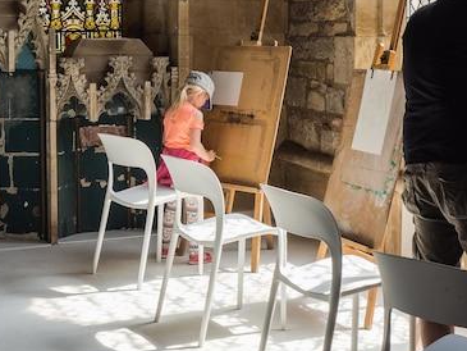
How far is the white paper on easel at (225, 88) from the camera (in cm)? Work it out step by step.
Edges: (227, 71), (227, 106)
Actual size ≈ 21.3 cm
Size in pixels = 106 - 71 = 35 px
Focal length ≈ 1010 px
Distance from the camera = focal length × actual size / size in pixels = 1010 × 21.3 / 35 = 614.7 cm
